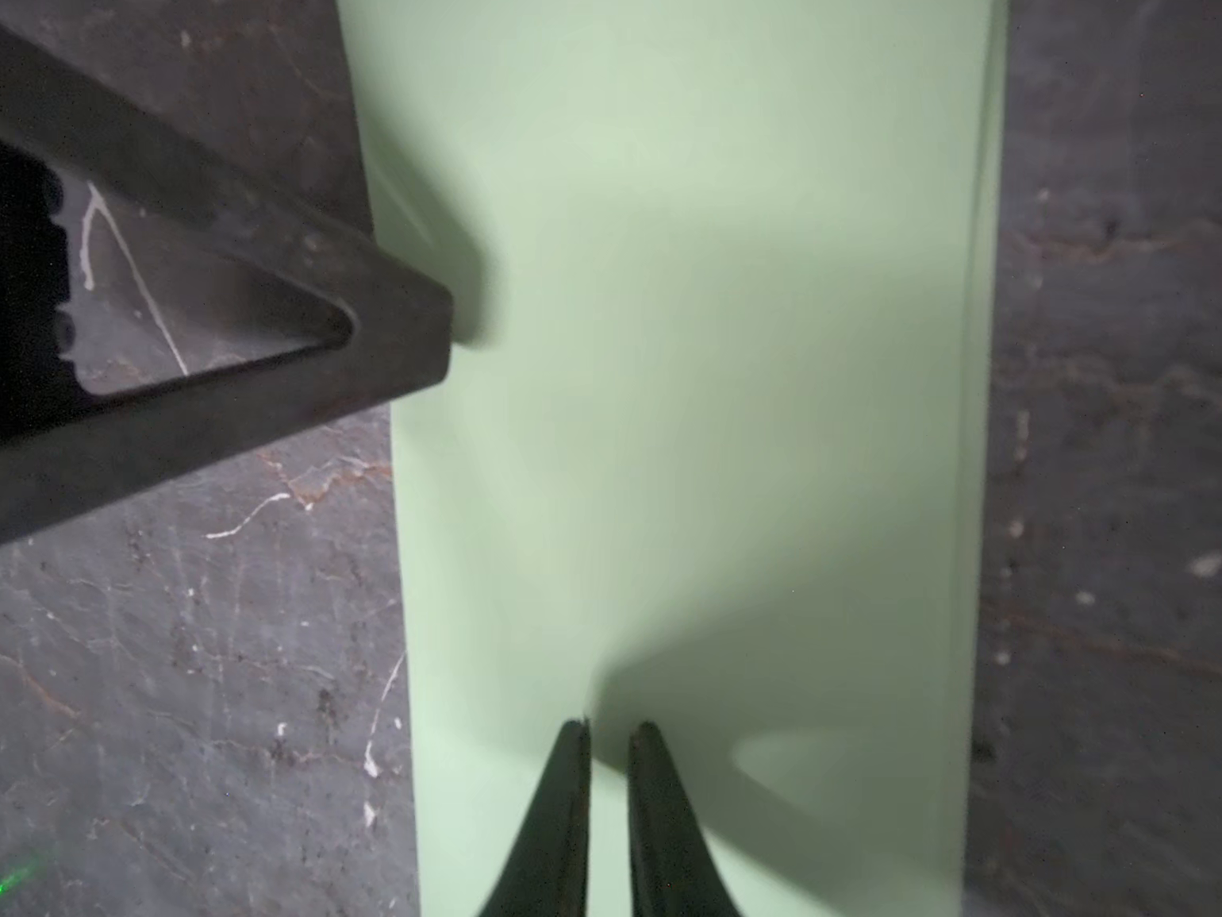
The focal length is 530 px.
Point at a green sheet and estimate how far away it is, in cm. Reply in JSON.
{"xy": [682, 160], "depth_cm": 7.9}
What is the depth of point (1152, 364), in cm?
6.5
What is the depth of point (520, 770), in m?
0.11
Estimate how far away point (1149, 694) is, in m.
0.07
